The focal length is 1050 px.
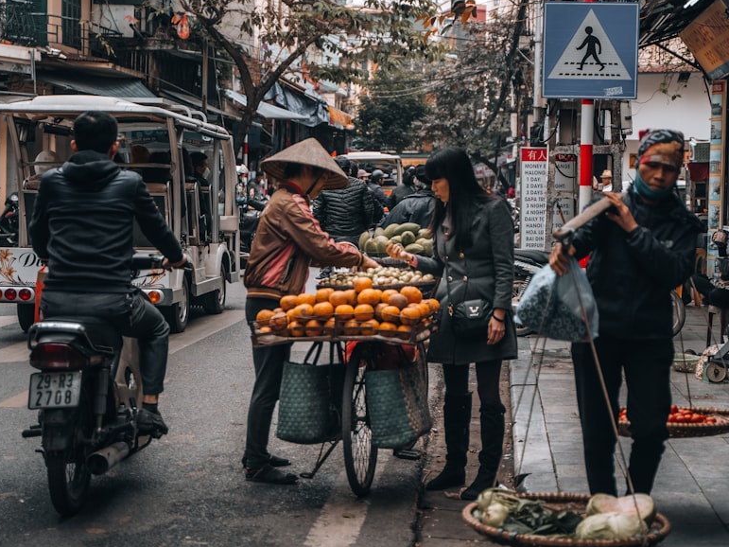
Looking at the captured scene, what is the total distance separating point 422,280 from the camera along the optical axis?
5.57 m

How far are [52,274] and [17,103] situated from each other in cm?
582

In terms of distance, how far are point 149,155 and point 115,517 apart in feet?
21.3

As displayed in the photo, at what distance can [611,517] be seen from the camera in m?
3.85

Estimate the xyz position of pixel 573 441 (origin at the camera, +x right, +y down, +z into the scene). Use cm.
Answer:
(127, 102, 637)

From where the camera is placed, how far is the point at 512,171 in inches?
2056

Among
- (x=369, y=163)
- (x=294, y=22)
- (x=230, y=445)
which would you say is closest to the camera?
(x=230, y=445)

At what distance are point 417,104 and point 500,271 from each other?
50.1 meters

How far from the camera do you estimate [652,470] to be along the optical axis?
4.48 meters

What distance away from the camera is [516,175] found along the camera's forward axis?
130 feet

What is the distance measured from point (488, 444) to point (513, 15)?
1056 inches

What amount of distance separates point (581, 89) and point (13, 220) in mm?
10716

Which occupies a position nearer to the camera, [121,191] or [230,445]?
[121,191]

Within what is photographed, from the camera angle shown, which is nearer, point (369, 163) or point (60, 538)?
point (60, 538)

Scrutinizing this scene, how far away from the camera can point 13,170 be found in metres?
24.9

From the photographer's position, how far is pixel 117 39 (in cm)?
2743

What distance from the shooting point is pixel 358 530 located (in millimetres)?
5025

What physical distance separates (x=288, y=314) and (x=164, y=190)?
19.0ft

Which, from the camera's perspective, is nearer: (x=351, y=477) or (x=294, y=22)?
(x=351, y=477)

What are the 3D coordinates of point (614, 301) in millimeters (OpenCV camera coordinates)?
(1034, 116, 4337)

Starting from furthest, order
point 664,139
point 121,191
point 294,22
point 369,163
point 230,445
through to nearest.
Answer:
point 369,163
point 294,22
point 230,445
point 121,191
point 664,139

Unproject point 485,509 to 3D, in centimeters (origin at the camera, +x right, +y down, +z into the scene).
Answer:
(47, 91, 406)

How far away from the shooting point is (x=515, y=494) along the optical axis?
4.25m
